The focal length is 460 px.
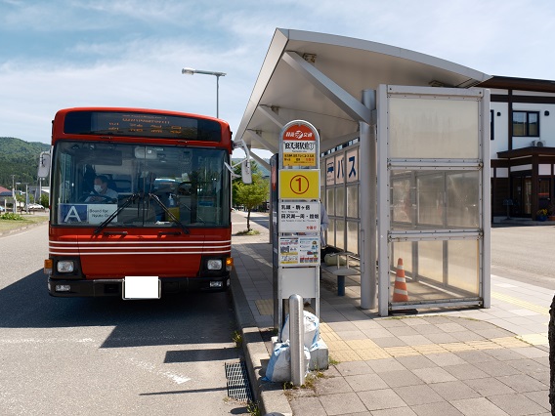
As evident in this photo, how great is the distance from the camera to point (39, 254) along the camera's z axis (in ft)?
47.8

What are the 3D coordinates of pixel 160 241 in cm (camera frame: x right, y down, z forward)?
(-155, 45, 617)

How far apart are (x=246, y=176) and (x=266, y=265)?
5.51 meters

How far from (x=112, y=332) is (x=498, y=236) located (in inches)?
713

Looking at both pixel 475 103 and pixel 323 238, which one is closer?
pixel 475 103

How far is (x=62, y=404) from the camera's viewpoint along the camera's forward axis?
3895 mm

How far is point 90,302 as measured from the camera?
7792mm

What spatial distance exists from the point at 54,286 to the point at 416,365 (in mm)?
4561

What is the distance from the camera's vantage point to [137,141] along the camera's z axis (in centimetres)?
639

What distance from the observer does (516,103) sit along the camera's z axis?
30748 mm

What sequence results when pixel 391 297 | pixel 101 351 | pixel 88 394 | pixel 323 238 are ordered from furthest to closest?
pixel 323 238, pixel 391 297, pixel 101 351, pixel 88 394

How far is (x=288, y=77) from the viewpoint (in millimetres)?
7580

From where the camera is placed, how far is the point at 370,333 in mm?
5430

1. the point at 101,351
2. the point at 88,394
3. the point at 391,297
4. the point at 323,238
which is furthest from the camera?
the point at 323,238

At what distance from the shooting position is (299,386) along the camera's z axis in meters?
3.88

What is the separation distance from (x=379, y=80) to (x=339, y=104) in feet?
6.26

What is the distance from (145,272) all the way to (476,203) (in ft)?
15.5

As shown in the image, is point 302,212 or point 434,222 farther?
point 434,222

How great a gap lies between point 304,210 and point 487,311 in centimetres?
358

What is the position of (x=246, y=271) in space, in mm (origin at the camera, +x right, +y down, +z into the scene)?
(-692, 1444, 10424)

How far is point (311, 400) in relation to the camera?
3.64 meters

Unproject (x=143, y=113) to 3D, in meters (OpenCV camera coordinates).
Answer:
(-1.87, -1.31, 6.46)

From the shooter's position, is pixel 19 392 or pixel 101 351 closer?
pixel 19 392
